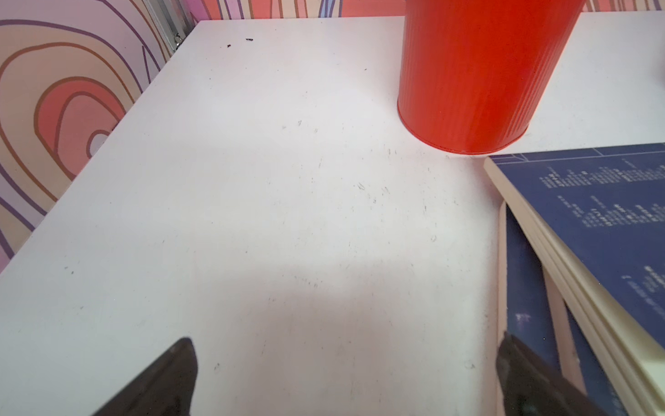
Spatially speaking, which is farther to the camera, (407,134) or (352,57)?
(352,57)

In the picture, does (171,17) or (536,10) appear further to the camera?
(171,17)

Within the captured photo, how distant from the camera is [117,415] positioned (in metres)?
0.072

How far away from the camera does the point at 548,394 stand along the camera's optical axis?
0.072 metres

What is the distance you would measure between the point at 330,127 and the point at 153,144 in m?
0.151

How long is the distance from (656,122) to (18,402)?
17.16 inches

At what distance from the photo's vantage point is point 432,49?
18.0cm

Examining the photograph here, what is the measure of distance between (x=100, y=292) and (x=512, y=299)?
0.764ft

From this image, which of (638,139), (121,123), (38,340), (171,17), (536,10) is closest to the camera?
(536,10)

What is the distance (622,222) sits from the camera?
141 millimetres

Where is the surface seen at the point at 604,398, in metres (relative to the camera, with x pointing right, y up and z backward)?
(0.103, -0.067, -0.117)

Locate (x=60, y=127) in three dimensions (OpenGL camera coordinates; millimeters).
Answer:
(-258, 72, -295)

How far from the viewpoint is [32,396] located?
0.166m

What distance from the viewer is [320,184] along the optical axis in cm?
22.0

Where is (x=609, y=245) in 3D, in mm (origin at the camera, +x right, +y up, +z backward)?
(122, -15, -131)

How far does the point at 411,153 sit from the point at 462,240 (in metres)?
0.074

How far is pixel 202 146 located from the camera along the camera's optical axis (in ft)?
0.836

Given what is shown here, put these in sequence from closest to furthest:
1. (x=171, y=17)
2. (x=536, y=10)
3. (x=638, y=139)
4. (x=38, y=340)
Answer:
(x=536, y=10), (x=38, y=340), (x=638, y=139), (x=171, y=17)

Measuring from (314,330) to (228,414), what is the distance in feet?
0.168

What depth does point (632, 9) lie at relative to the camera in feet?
1.108

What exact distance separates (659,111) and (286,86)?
12.26 inches

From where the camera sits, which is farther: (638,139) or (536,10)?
(638,139)

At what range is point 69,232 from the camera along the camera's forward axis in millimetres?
220
